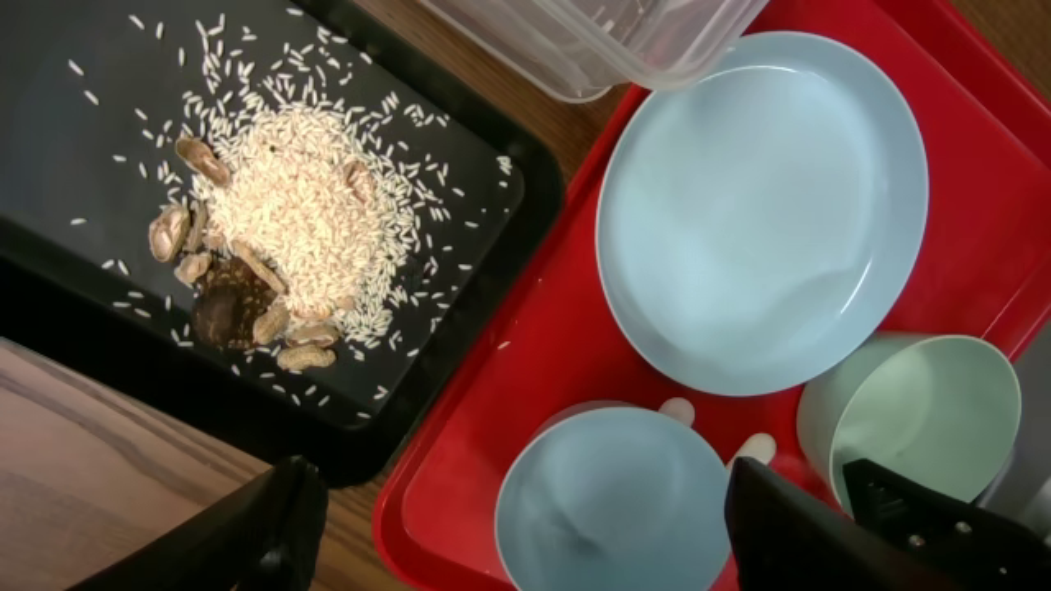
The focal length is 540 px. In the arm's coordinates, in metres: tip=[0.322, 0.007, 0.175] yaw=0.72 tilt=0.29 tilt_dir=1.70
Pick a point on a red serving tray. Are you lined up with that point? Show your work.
Red serving tray: pixel (495, 412)
Going straight down, the gripper lands at: (465, 287)
Offset right in the picture: about 0.016 m
Offset up in the picture: about -0.071 m
Picture right, in the arm's axes = (cos(yaw), sin(yaw)) = (cos(0.72), sin(0.72)) = (0.752, 0.659)
Picture up, in the arm's axes = (-sin(yaw), cos(yaw)) = (-0.659, 0.752)
Move = offset right * picture right + offset up * picture up = 0.016 * (0.752, 0.659) + (-0.071) * (-0.659, 0.752) = (0.059, -0.043) m
Goal = tip + move = (0.322, 0.007) + (0.059, -0.043) = (0.381, -0.036) m
Length of the move = sqrt(0.059^2 + (-0.043)^2) = 0.073 m
Lined up (within 0.02 m)? 0.073 >= 0.02, so no
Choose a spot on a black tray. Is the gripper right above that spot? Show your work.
Black tray: pixel (99, 265)
Going straight down, the gripper lands at: (465, 287)
Offset right in the picture: about -0.167 m
Offset up in the picture: about 0.014 m
Picture right, in the arm's axes = (cos(yaw), sin(yaw)) = (cos(0.72), sin(0.72)) = (0.752, 0.659)
Picture up, in the arm's axes = (-sin(yaw), cos(yaw)) = (-0.659, 0.752)
Move = offset right * picture right + offset up * picture up = -0.167 * (0.752, 0.659) + 0.014 * (-0.659, 0.752) = (-0.135, -0.100) m
Goal = tip + move = (0.322, 0.007) + (-0.135, -0.100) = (0.187, -0.093) m
Length of the move = sqrt((-0.135)^2 + (-0.100)^2) = 0.168 m
Lined up (within 0.02 m)? 0.168 >= 0.02, so no
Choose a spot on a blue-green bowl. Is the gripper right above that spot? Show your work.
Blue-green bowl: pixel (616, 499)
Going straight down, the gripper lands at: (465, 287)
Offset right in the picture: about 0.086 m
Offset up in the picture: about -0.128 m
Picture right, in the arm's axes = (cos(yaw), sin(yaw)) = (cos(0.72), sin(0.72)) = (0.752, 0.659)
Picture up, in the arm's axes = (-sin(yaw), cos(yaw)) = (-0.659, 0.752)
Move = offset right * picture right + offset up * picture up = 0.086 * (0.752, 0.659) + (-0.128) * (-0.659, 0.752) = (0.149, -0.040) m
Goal = tip + move = (0.322, 0.007) + (0.149, -0.040) = (0.471, -0.033) m
Length of the move = sqrt(0.149^2 + (-0.040)^2) = 0.154 m
Lined up (within 0.02 m)? 0.154 >= 0.02, so no
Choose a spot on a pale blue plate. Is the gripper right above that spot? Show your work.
Pale blue plate: pixel (764, 204)
Going straight down, the gripper lands at: (465, 287)
Offset right in the picture: about 0.161 m
Offset up in the picture: about 0.044 m
Picture right, in the arm's axes = (cos(yaw), sin(yaw)) = (cos(0.72), sin(0.72)) = (0.752, 0.659)
Picture up, in the arm's axes = (-sin(yaw), cos(yaw)) = (-0.659, 0.752)
Move = offset right * picture right + offset up * picture up = 0.161 * (0.752, 0.659) + 0.044 * (-0.659, 0.752) = (0.092, 0.139) m
Goal = tip + move = (0.322, 0.007) + (0.092, 0.139) = (0.414, 0.146) m
Length of the move = sqrt(0.092^2 + 0.139^2) = 0.167 m
Lined up (within 0.02 m)? 0.167 >= 0.02, so no
